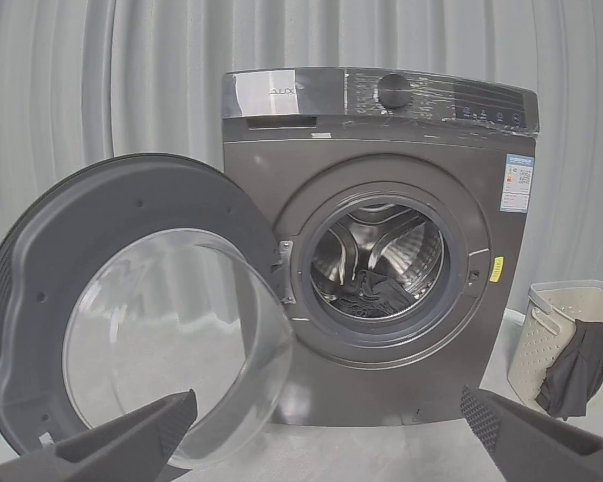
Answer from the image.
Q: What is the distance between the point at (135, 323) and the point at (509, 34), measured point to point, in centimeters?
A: As the crow flies, the point at (135, 323) to the point at (509, 34) is 146.6 cm.
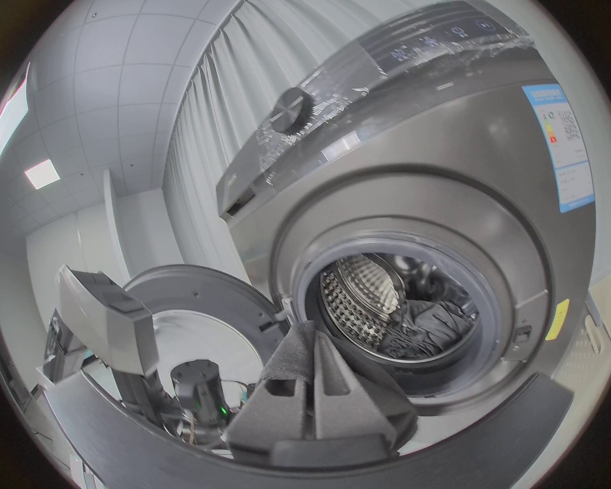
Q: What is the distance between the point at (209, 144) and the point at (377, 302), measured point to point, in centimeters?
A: As the crow flies, the point at (209, 144) to the point at (377, 302) is 173.4 cm.
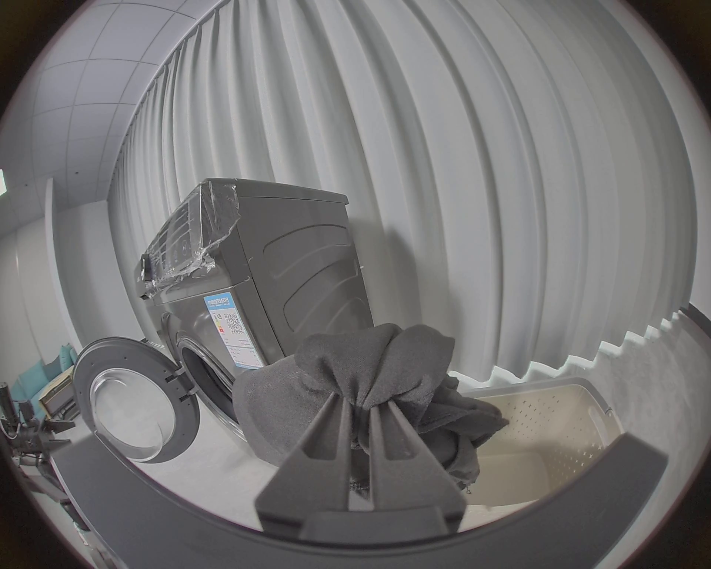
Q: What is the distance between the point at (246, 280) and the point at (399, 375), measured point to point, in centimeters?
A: As the crow flies, the point at (246, 280) to the point at (399, 375) is 19.9 cm.
